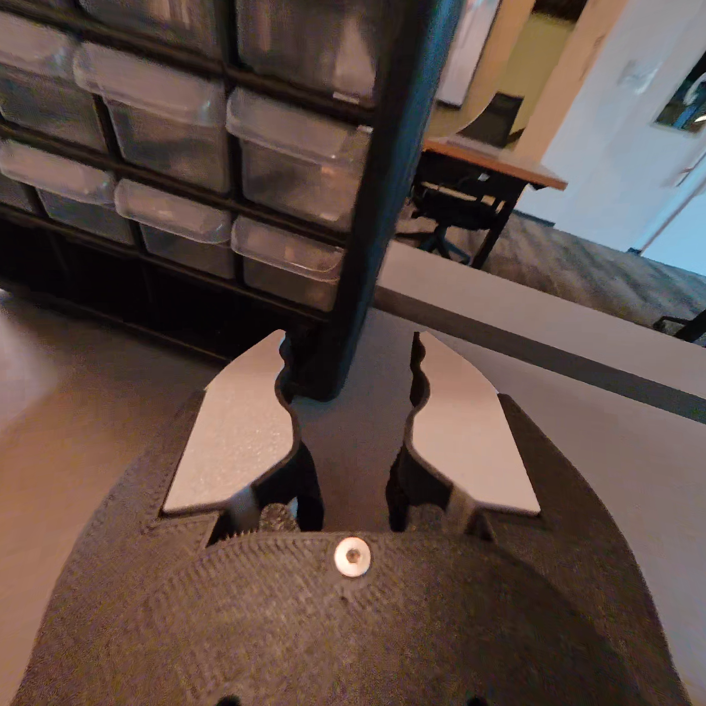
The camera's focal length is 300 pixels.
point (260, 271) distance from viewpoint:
15.5 centimetres
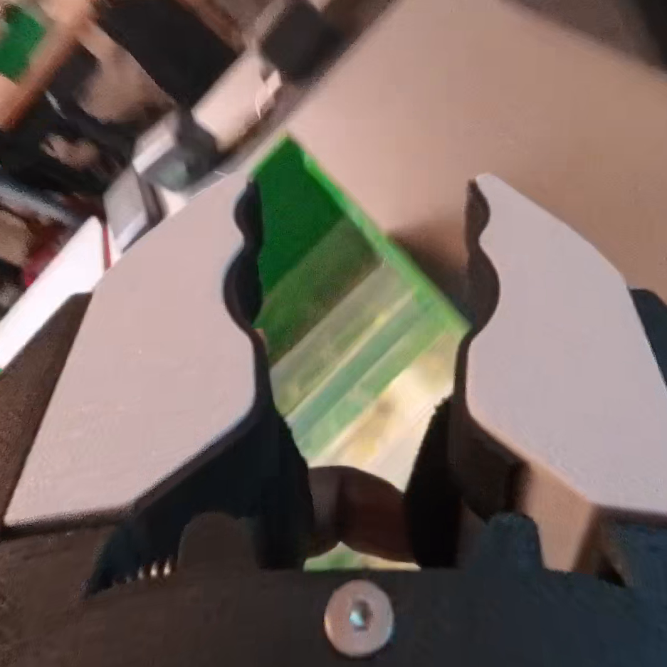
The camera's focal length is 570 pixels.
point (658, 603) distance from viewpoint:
5.8 centimetres
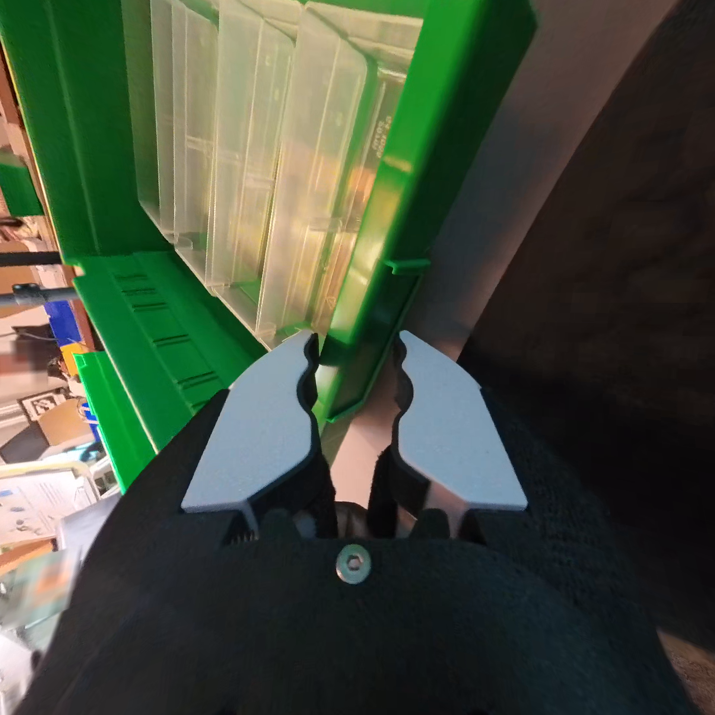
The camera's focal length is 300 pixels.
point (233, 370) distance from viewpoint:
22.3 centimetres
